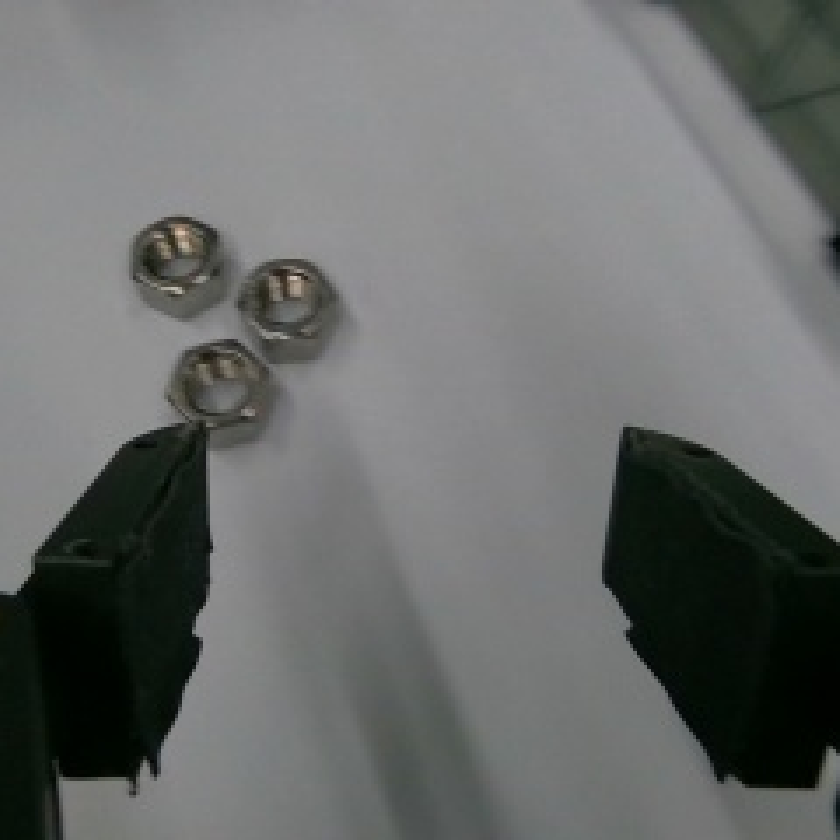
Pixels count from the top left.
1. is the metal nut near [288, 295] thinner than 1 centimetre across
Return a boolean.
False
